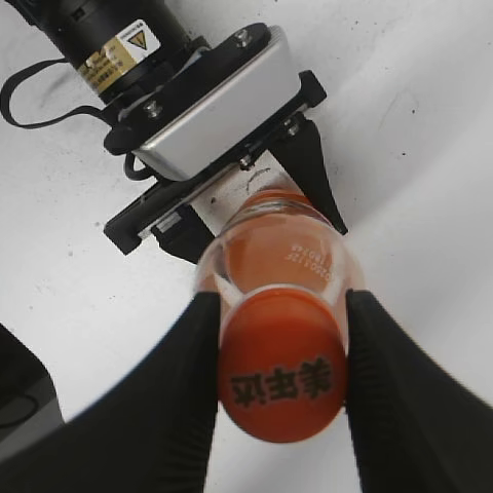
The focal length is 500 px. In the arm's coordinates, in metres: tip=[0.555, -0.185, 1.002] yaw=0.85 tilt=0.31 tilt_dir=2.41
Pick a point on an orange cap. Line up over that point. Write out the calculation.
Orange cap: at (282, 362)
Where the gripper would land: (285, 333)
Gap right in the picture ≈ -0.001 m
Gap up in the picture ≈ -0.001 m
Picture right, in the arm's axes = (cos(yaw), sin(yaw)) = (cos(0.85), sin(0.85)) = (0.660, 0.751)
Picture up, in the arm's axes = (-sin(yaw), cos(yaw)) = (-0.751, 0.660)
Move = gap right · picture right + gap up · picture up = -0.001 · (0.660, 0.751) + (-0.001) · (-0.751, 0.660) = (0.000, -0.001) m
New position = tip + move = (0.555, -0.185) + (0.000, -0.001) = (0.555, -0.186) m
Distance to move = √(0.000² + (-0.001)²) = 0.001 m
Lined up already (within 0.02 m)? 0.001 < 0.02, so yes
